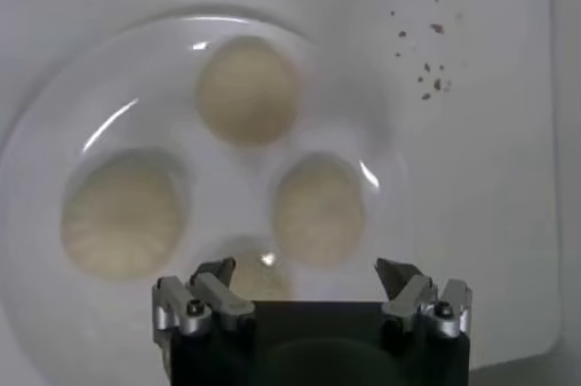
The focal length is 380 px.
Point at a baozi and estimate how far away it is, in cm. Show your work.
Pixel: (125, 216)
Opposite edges: (124, 152), (124, 281)
Size in the image = 281 - 152 = 129 px
Real size ≈ 9.9 cm
Depth = focal length × real size / size in the image = 380 × 9.9 / 129 = 29.2 cm
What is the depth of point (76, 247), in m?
0.27
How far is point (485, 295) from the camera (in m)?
0.38
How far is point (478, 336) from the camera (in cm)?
37.4
